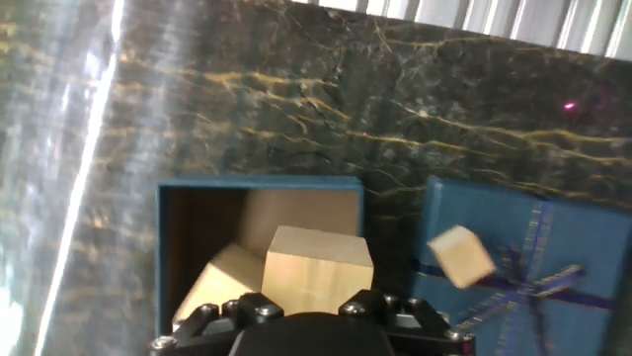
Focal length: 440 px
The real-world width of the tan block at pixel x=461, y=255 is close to 3.2 centimetres.
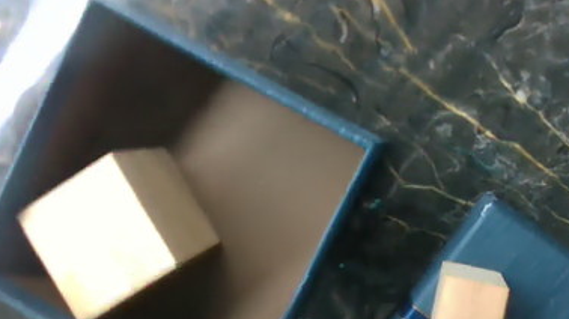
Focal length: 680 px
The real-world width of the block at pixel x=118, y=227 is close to 8.1 centimetres.
